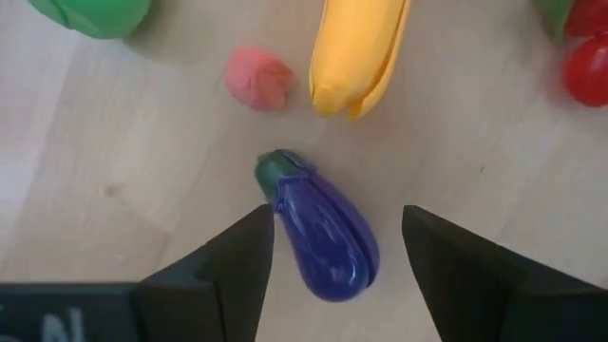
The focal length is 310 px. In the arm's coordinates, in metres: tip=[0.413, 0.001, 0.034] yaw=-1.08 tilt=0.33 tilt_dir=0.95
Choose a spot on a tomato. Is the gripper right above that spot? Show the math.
Tomato: at (585, 66)
Where the gripper would land: (336, 211)
Gap right in the image ~ 0.092 m
Gap up in the image ~ 0.057 m
Image right, in the arm's axes = (cos(yaw), sin(yaw)) = (cos(-1.08), sin(-1.08)) = (0.471, -0.882)
Image up, in the arm's axes = (-sin(yaw), cos(yaw)) = (0.882, 0.471)
Move = gap right * image right + gap up * image up = 0.092 * (0.471, -0.882) + 0.057 * (0.882, 0.471) = (0.094, -0.054) m
New position = tip + move = (0.413, 0.001) + (0.094, -0.054) = (0.507, -0.053) m
Length of the move = sqrt(0.094**2 + (-0.054)**2) = 0.108 m
Lined up (within 0.02 m)? 0.108 >= 0.02, so no
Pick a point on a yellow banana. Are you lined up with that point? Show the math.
Yellow banana: at (359, 34)
Where the gripper would land: (336, 211)
Gap right in the image ~ 0.008 m
Gap up in the image ~ 0.068 m
Image right, in the arm's axes = (cos(yaw), sin(yaw)) = (cos(-1.08), sin(-1.08)) = (0.471, -0.882)
Image up, in the arm's axes = (-sin(yaw), cos(yaw)) = (0.882, 0.471)
Move = gap right * image right + gap up * image up = 0.008 * (0.471, -0.882) + 0.068 * (0.882, 0.471) = (0.064, 0.025) m
New position = tip + move = (0.413, 0.001) + (0.064, 0.025) = (0.477, 0.026) m
Length of the move = sqrt(0.064**2 + 0.025**2) = 0.069 m
Lined up (within 0.02 m)? 0.069 >= 0.02, so no
